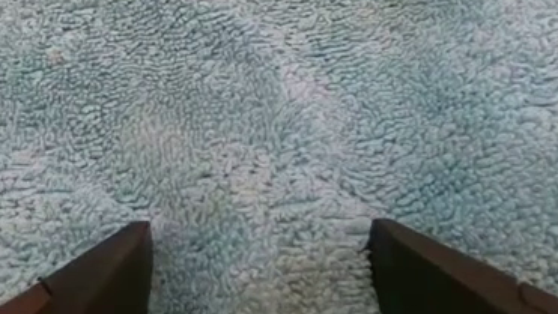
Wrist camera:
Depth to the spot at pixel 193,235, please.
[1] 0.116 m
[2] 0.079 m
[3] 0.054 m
1
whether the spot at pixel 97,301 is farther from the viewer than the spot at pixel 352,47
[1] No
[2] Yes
1
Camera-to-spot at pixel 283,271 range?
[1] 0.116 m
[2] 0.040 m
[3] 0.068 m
1
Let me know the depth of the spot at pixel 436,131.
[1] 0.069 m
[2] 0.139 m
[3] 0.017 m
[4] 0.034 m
2
